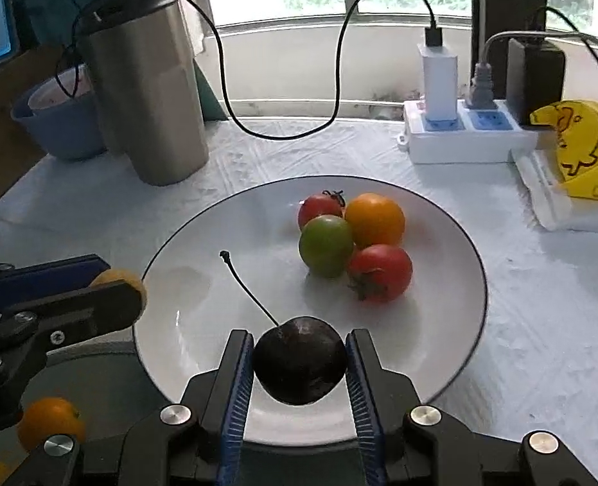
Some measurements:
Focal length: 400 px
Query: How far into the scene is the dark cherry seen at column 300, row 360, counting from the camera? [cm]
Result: It's roughly 10.8 cm from the lens.
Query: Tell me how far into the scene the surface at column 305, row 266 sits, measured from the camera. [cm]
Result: Estimated at 23.0 cm.
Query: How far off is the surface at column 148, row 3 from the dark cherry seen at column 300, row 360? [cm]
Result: About 26.9 cm apart.
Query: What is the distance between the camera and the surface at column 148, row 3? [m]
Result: That's 0.237 m.
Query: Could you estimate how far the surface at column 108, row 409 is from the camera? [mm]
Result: Somewhere near 178 mm.
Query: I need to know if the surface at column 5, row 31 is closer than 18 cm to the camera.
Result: no
